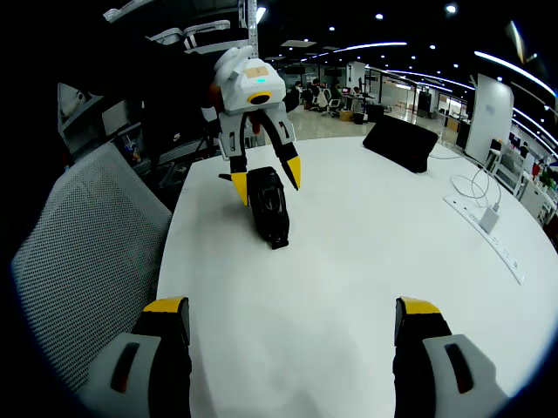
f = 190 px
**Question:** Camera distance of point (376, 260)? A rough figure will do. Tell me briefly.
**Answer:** From the viewpoint of this photo, point (376, 260) is 221mm away.

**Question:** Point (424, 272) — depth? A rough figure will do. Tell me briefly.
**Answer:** By my estimate, point (424, 272) is 195mm from the camera.

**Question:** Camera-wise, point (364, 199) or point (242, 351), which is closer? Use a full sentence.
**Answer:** Between point (364, 199) and point (242, 351), the one that comes first in depth is point (242, 351).

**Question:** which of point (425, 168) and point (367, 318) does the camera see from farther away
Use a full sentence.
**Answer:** Of point (425, 168) and point (367, 318), the one with the larger depth is point (425, 168).

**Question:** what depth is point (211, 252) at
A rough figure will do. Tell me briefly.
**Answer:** From the viewpoint of this photo, point (211, 252) is 246mm away.

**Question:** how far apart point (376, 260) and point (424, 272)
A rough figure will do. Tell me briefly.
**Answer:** Straight-line distance, point (376, 260) to point (424, 272): 77mm.

